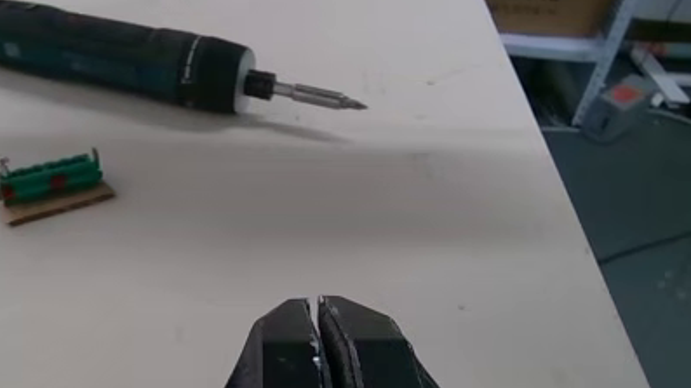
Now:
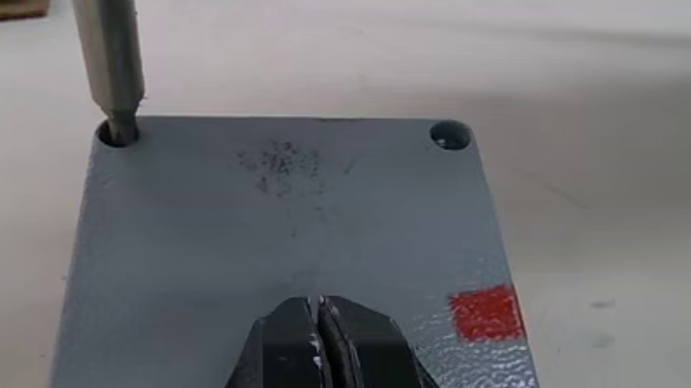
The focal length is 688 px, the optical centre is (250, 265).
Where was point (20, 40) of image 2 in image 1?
out of view
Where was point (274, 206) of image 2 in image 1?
out of view
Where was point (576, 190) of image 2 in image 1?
out of view
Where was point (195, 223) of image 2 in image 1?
out of view
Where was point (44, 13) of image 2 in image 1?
out of view
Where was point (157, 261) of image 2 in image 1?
out of view
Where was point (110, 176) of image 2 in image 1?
out of view
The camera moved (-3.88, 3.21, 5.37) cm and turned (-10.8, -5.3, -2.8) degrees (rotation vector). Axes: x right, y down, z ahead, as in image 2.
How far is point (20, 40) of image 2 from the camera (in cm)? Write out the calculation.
Match in image 1: out of view, so can't triangulate
Depth ≈ 22.3 cm
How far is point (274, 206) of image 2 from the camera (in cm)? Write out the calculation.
Match in image 1: out of view, so can't triangulate
Depth ≈ 11.9 cm
